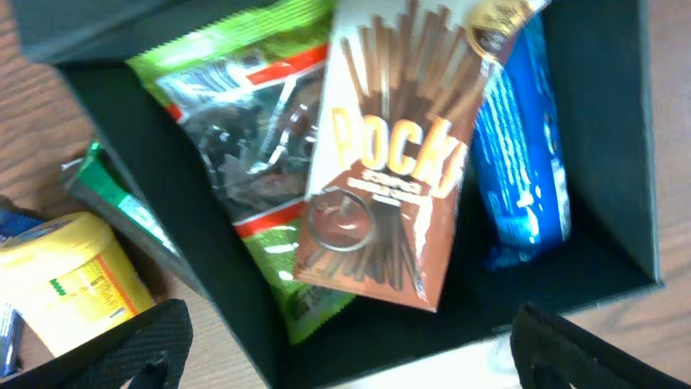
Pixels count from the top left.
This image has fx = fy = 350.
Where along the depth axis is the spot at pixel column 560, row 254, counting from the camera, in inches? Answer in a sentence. The spot at pixel column 560, row 254 appears at a camera distance of 7.5 in.
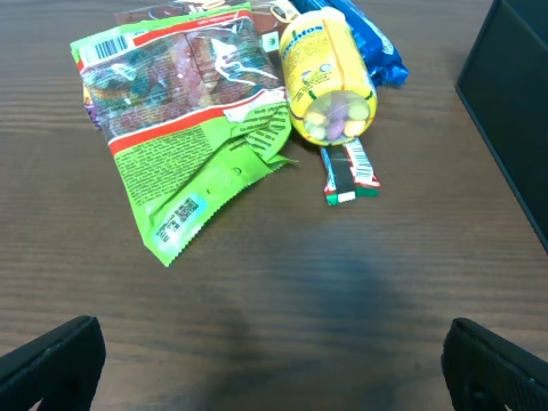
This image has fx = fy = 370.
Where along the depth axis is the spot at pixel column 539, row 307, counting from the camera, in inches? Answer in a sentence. The spot at pixel column 539, row 307 appears at a camera distance of 8.4 in.
